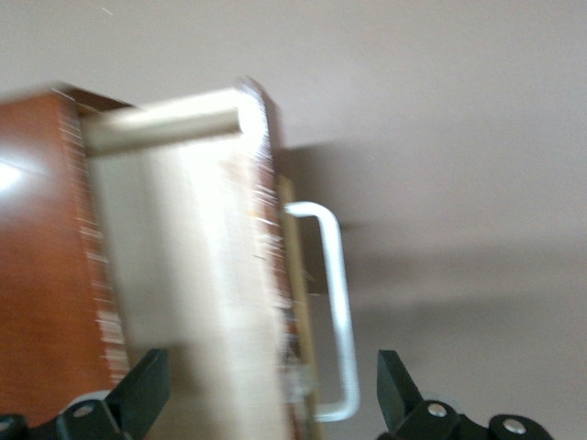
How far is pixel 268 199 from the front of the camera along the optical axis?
0.723 feet

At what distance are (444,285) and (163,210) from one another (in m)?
0.296

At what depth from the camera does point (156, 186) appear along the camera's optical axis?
292mm

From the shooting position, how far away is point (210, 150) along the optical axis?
286 millimetres

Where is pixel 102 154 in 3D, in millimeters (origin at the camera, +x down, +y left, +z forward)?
(-52, 146, 266)

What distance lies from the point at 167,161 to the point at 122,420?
21.7 cm

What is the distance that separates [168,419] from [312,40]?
1.272 ft

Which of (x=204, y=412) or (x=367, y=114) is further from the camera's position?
(x=367, y=114)

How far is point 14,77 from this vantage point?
0.447m

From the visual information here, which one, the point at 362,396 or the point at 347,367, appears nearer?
the point at 347,367

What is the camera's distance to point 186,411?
0.306 m

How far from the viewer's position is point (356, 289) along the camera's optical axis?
403 millimetres

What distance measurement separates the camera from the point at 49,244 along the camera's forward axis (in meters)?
0.222

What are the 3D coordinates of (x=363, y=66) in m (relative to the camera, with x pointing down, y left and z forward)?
(-0.165, -0.071, 0.371)

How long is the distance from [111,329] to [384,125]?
310mm

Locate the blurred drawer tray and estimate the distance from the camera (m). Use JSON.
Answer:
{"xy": [182, 274], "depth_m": 0.304}

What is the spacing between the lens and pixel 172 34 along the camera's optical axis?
1.322 feet

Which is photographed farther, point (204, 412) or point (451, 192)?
point (451, 192)
